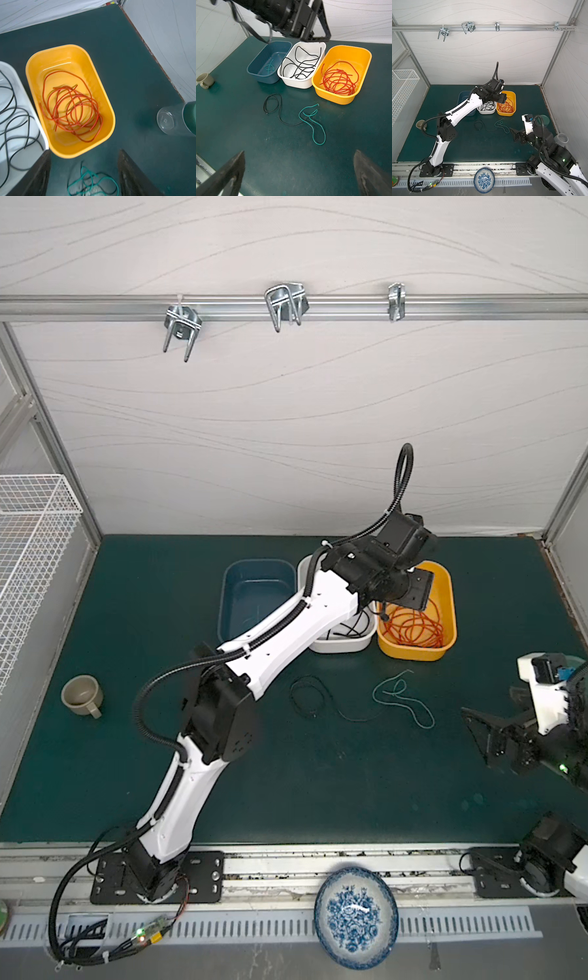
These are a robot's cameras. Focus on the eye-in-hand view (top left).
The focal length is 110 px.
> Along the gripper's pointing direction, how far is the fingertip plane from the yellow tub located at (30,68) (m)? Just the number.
0.206
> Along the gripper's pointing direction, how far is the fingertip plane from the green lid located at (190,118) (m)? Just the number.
0.141
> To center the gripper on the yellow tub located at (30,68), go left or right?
left
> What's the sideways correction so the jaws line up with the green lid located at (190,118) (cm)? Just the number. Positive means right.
+25.3
